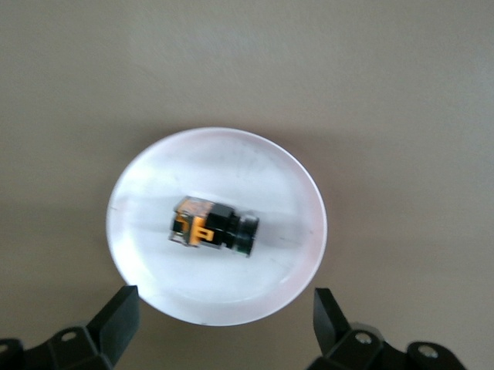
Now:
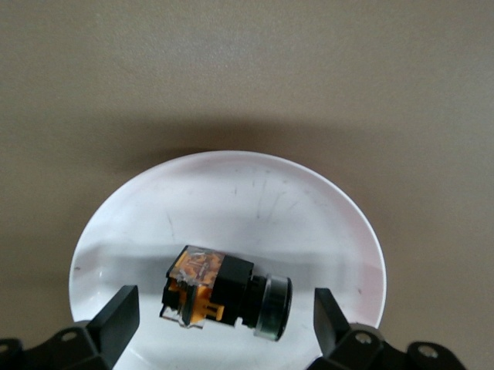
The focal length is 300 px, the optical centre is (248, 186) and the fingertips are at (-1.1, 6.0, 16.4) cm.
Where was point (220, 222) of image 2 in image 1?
[211, 179]
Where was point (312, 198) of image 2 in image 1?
[276, 163]
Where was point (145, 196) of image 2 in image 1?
[159, 160]
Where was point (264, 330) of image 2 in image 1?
[238, 250]
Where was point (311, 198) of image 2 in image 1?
[275, 163]
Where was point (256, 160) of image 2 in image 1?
[236, 135]
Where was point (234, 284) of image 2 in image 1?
[220, 217]
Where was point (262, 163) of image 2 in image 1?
[240, 138]
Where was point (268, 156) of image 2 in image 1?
[245, 133]
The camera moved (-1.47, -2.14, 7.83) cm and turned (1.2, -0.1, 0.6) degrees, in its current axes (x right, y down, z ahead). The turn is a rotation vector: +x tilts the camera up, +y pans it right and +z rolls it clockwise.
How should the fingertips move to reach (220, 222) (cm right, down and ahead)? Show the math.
Match in image 1: (211, 179)
Lens distortion: small
With the camera's turn undone = (211, 179) rotated by (-1.2, 0.1, -0.6) degrees = (212, 186)
Parallax in y = 186 - 222 = -36 px
Pixels from centre = 186 - 186 = 0 px
Depth = (focal length · move down - pixels from centre · move ahead) / parallax = (300 · (-2.14) - 0 · 7.83) / (-36) = (-642 - 0) / (-36) = -642 / (-36) = 17.8 cm
Right of the camera = (x - centre x) · depth / focal length = (220 - 248) · 17.8 / 300 = -1.7 cm
Down from the camera = (y - centre y) · depth / focal length = (222 - 186) · 17.8 / 300 = 2.1 cm
From the fingertips = (right, down, depth) - fingertips = (-1.7, 2.1, 17.8) - (-1.1, 6.0, 16.4) = (-0.6, -3.9, 1.4) cm
Would the fingertips close on that exact spot? no
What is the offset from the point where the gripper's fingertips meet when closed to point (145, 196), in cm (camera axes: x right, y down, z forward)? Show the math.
Match in image 1: (159, 160)
Lens distortion: small
With the camera's turn undone = (159, 160) rotated by (-1.2, 0.1, -0.6) degrees = (159, 167)
Parallax in y = 167 - 196 = -29 px
Pixels from centre = 167 - 186 = -19 px
Depth = (focal length · move down - pixels from centre · move ahead) / parallax = (300 · (-2.14) - (-19) · 7.83) / (-29) = (-642 - (-148.77)) / (-29) = -493.23 / (-29) = 17.0 cm
Right of the camera = (x - centre x) · depth / focal length = (145 - 248) · 17.0 / 300 = -5.8 cm
Down from the camera = (y - centre y) · depth / focal length = (196 - 186) · 17.0 / 300 = 0.6 cm
From the fingertips = (right, down, depth) - fingertips = (-5.8, 0.6, 17.0) - (-1.1, 6.0, 16.4) = (-4.7, -5.4, 0.6) cm
Would the fingertips close on that exact spot? no
